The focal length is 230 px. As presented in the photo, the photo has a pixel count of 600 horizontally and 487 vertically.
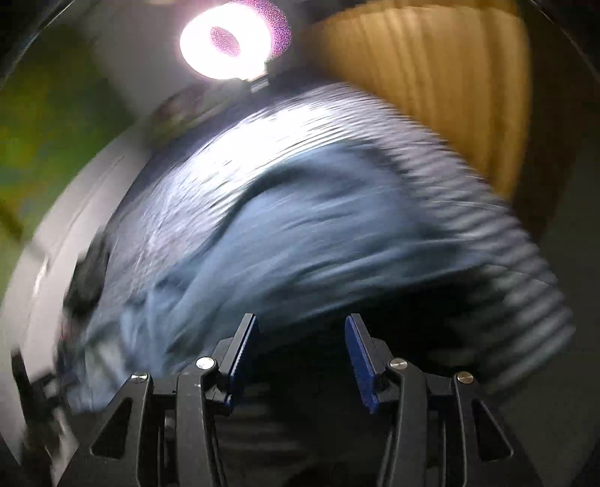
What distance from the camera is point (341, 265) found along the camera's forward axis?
163mm

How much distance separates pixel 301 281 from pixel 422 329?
0.342 ft

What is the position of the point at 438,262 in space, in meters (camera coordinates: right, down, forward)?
(0.102, 0.006, 0.149)

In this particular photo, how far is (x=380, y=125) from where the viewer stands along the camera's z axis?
0.400 meters

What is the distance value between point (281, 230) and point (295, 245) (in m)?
0.028

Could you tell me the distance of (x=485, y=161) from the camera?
226 millimetres

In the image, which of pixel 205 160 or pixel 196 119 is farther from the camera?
pixel 196 119

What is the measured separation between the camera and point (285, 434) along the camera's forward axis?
0.158 meters

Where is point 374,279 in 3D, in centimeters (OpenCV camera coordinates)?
(5.0, 1.7, 14.9)

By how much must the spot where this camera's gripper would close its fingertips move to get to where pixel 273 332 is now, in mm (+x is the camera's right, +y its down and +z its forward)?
(-21, 20, 29)

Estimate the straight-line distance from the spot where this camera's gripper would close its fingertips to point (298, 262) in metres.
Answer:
0.058

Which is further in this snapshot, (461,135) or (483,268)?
(461,135)

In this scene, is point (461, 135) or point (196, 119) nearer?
point (461, 135)

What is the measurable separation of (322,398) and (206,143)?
0.957 meters

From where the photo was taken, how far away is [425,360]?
146mm

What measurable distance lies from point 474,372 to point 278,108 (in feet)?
2.822

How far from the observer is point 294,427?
0.527 feet

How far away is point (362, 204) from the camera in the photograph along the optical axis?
7.72 inches

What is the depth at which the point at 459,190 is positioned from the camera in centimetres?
24.7

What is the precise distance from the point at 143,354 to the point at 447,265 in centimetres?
40.6

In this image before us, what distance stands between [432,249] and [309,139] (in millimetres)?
412

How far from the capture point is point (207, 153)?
0.713m

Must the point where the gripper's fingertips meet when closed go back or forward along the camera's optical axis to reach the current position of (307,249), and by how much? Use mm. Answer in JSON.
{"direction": "forward", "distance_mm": 56}

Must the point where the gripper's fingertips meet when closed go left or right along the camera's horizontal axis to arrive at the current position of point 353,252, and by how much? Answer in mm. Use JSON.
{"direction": "right", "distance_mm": 38}

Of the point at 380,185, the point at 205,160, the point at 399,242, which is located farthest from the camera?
the point at 205,160

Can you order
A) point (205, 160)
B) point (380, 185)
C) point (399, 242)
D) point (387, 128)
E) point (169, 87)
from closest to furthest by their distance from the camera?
point (399, 242)
point (380, 185)
point (387, 128)
point (205, 160)
point (169, 87)

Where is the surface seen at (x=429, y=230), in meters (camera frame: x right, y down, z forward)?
(0.109, -0.020, 0.172)
